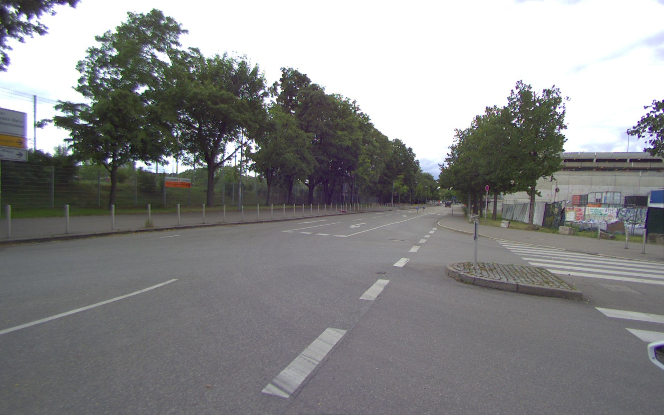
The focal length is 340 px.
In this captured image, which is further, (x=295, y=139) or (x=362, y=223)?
(x=295, y=139)

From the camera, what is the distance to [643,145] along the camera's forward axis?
61.6ft

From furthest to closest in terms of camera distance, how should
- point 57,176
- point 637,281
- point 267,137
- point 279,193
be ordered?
point 279,193 → point 267,137 → point 57,176 → point 637,281

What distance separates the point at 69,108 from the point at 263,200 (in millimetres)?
21182

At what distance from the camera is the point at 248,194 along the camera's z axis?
1541 inches

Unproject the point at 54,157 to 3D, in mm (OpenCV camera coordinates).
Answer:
(-16492, -2971, 20036)

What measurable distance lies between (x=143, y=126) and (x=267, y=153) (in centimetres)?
1474

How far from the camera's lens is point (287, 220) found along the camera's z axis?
69.2ft

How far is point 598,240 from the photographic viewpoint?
627 inches

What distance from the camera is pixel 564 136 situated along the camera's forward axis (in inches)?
912

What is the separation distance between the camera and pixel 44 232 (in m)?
11.0

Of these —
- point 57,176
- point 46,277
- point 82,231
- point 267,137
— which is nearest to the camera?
point 46,277

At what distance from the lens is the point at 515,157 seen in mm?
24641

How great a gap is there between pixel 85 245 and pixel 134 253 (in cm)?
198

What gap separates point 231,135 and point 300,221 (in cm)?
1349

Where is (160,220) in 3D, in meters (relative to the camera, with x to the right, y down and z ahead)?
(-8.21, 0.47, 16.05)

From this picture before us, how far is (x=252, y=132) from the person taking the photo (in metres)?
30.6

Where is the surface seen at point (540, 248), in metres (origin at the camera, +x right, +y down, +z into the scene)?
(7.79, 1.42, 12.91)

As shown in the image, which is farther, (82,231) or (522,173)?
(522,173)

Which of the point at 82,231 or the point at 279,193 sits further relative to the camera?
the point at 279,193

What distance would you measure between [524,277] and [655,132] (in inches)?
669

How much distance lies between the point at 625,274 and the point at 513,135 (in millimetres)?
18371

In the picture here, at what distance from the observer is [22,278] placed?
6065mm
